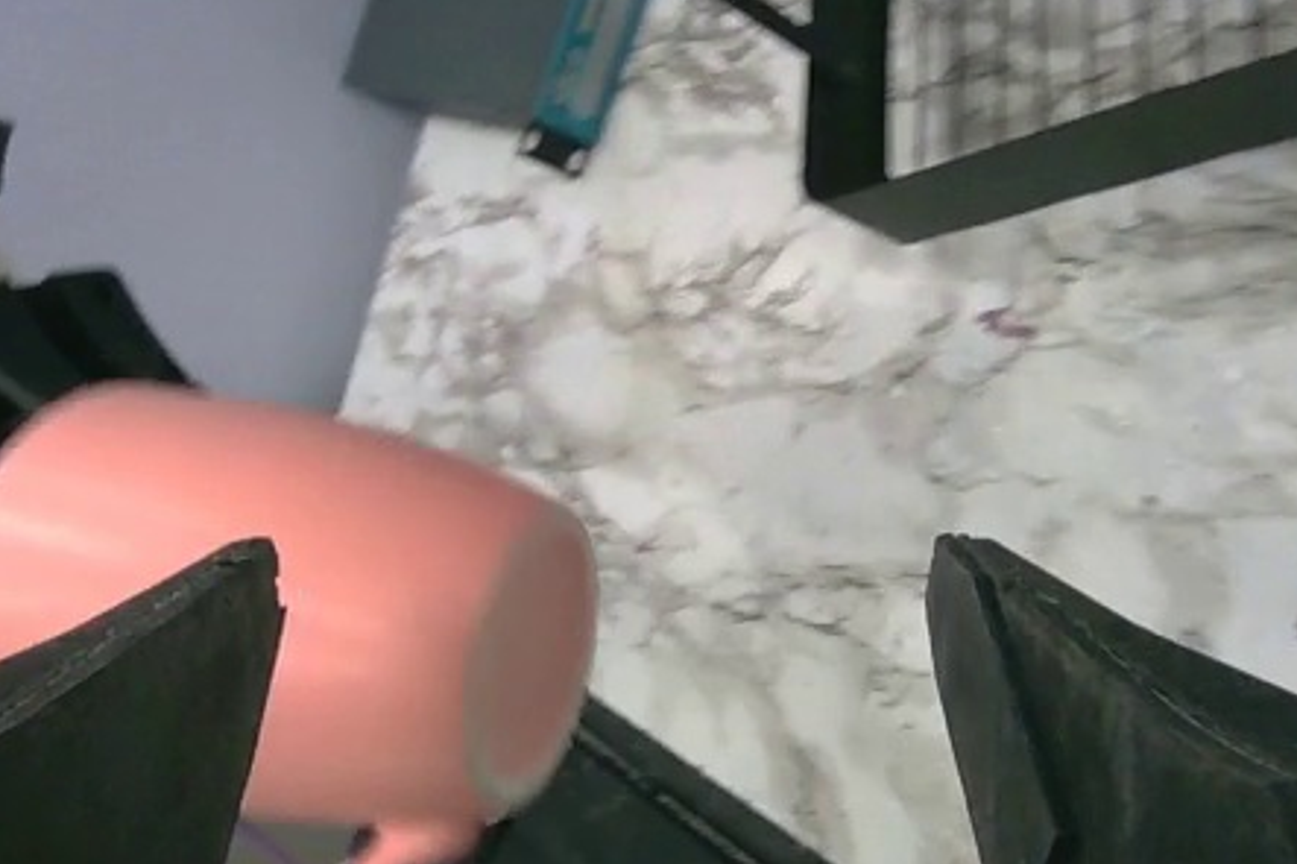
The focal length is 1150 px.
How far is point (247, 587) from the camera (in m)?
0.14
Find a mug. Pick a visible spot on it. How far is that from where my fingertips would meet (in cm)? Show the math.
Where the fingertips would meet: pixel (613, 560), depth ≈ 14.9 cm
Mug: pixel (437, 584), depth ≈ 19.8 cm
Forward = object depth - fingertip depth = 19.8 - 14.9 = 4.9 cm
Right of the fingertips ≈ -3.2 cm
Down from the fingertips ≈ 1.1 cm
Distance = √(forward² + right² + down²) = √(4.9² + (-3.2)² + 1.1²) = 6.0 cm
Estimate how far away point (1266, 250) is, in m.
0.35
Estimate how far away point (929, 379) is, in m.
0.44
